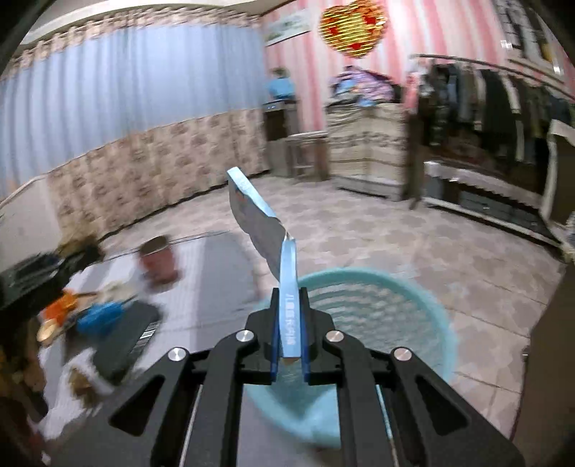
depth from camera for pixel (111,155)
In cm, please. Estimated at 159.9 centimeters.
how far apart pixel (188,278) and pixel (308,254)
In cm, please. approx 92.4 centimeters
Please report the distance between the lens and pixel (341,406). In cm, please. I'd estimate 4.7 centimeters.
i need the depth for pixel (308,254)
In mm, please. Somewhere near 1247 millimeters.
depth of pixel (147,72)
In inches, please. I'd say 59.7 inches.
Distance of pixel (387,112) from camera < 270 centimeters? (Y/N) Y
